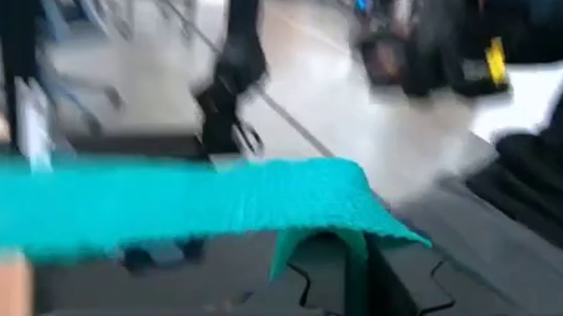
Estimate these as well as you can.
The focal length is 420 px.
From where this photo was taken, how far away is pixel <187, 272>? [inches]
~17.1 in
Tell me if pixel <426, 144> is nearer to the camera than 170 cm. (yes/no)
no
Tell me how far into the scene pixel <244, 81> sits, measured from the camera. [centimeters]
~58.5 cm
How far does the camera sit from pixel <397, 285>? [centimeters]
~6.7 cm
